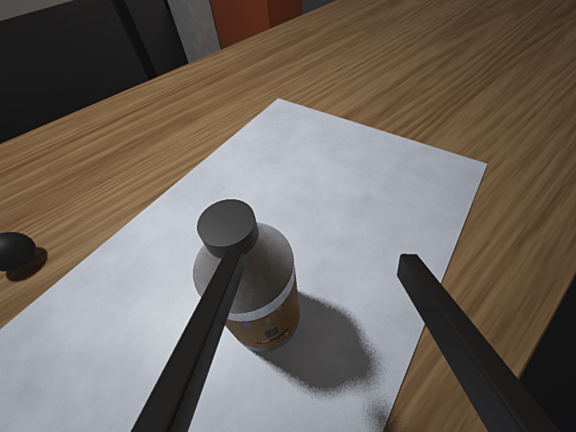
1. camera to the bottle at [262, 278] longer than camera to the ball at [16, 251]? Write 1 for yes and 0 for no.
0
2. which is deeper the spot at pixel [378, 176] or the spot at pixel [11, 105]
The spot at pixel [11, 105]
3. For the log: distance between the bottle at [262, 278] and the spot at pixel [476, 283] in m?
About 0.226 meters
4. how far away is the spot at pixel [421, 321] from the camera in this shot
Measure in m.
About 0.248 meters
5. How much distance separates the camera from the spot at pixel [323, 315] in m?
About 0.257 meters
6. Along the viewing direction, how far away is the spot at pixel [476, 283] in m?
About 0.267 meters
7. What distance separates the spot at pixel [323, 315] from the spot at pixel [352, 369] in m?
About 0.048 meters
